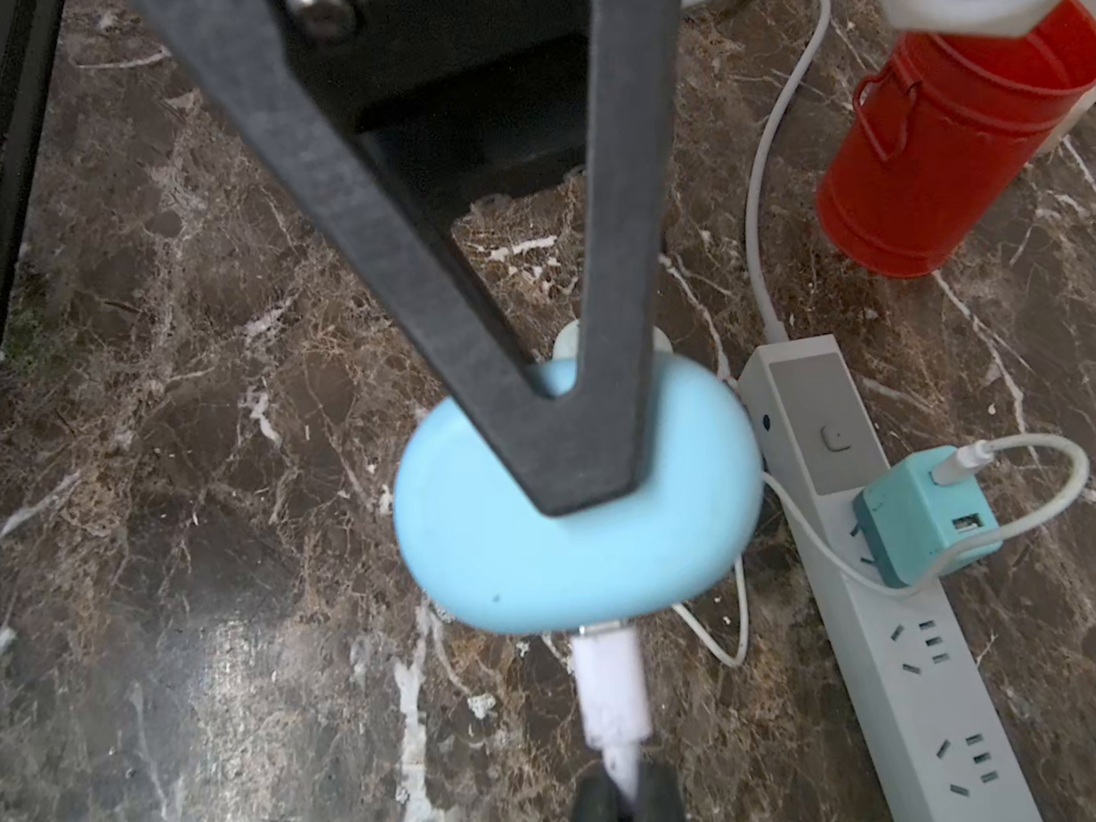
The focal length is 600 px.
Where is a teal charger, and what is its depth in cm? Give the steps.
Pixel: (915, 515)
Endpoints: (870, 548), (975, 477)
Size in the image = √((975 - 870)² + (548 - 477)²) = 127 px
Physical size ≈ 4.8 cm
Distance from the camera = focal length × physical size / size in the image = 600 × 4.8 / 127 = 22.7 cm
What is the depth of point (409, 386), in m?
0.290
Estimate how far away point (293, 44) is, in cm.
7.0
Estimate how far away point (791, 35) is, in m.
0.444
